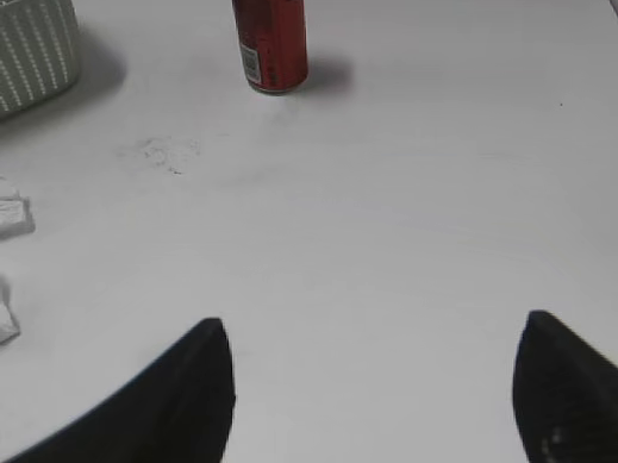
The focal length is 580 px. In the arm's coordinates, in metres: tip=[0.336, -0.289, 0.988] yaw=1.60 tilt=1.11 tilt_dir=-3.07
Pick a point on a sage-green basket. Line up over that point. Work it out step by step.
Sage-green basket: at (38, 19)
Where the gripper would land: below the image
Gap right in the image ≈ -0.254 m
Gap up in the image ≈ 0.347 m
Image right, in the arm's axes = (cos(yaw), sin(yaw)) = (cos(1.60), sin(1.60)) = (-0.029, 1.000)
Image up, in the arm's axes = (-sin(yaw), cos(yaw)) = (-1.000, -0.029)
Move = gap right × image right + gap up × image up = -0.254 × (-0.029, 1.000) + 0.347 × (-1.000, -0.029) = (-0.340, -0.264) m
Goal = tip + move = (0.336, -0.289) + (-0.340, -0.264) = (-0.004, -0.553) m
Distance to move = √((-0.340)² + (-0.264)²) = 0.430 m
Lined up to begin with (within 0.02 m)? 0.430 ≥ 0.02, so no
